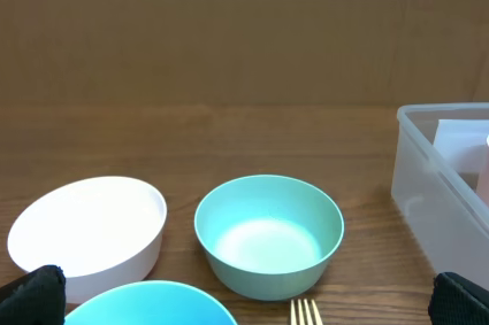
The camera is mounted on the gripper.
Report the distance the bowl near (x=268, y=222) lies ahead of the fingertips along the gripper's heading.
roughly 21.9 cm

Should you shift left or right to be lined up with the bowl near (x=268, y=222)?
right

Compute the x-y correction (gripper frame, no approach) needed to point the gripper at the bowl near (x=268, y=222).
right by 1.7 cm, down by 14.3 cm

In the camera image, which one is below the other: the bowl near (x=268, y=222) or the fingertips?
the fingertips

